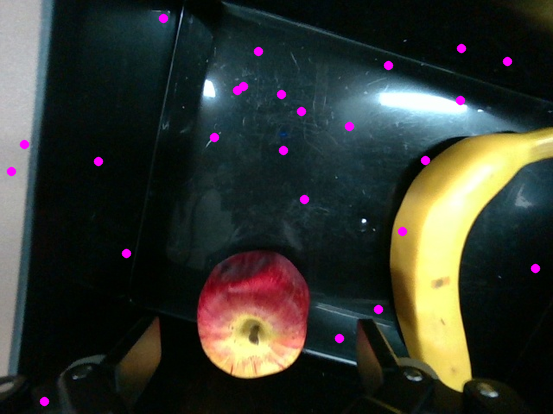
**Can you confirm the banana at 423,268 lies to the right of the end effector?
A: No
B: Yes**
B

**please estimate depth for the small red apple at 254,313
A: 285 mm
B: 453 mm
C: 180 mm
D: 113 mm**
C

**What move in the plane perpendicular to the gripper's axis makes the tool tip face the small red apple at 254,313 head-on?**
left 3 mm and up 6 mm

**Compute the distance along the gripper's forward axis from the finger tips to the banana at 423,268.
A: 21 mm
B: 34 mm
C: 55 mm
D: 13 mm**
B

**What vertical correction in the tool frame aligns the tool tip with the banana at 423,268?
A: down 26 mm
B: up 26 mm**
B

